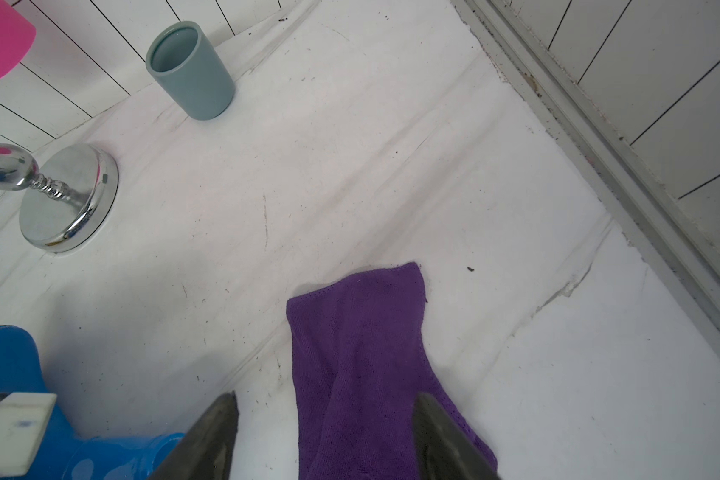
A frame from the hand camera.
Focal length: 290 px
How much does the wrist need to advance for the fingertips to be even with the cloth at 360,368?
About 99 mm
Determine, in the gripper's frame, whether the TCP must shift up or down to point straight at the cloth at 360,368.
Down
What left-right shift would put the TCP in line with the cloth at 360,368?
26 mm to the right
